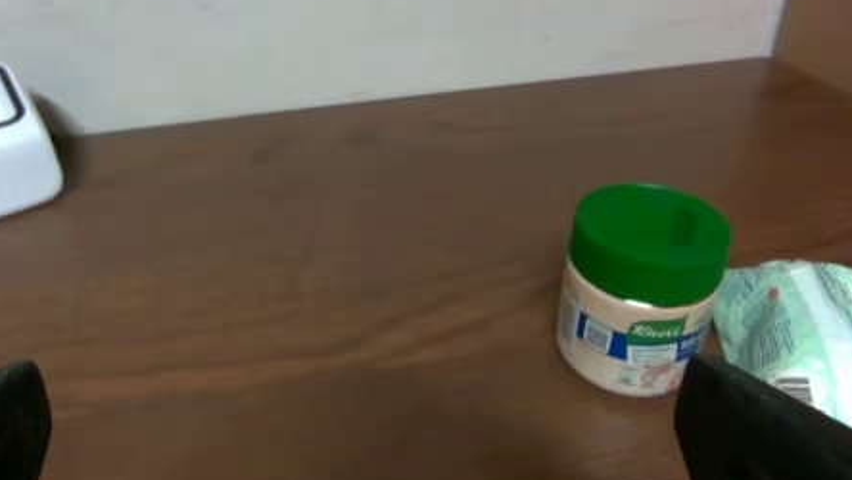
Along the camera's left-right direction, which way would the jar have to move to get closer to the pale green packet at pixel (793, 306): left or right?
right
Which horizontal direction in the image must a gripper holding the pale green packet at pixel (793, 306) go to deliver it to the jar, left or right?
left
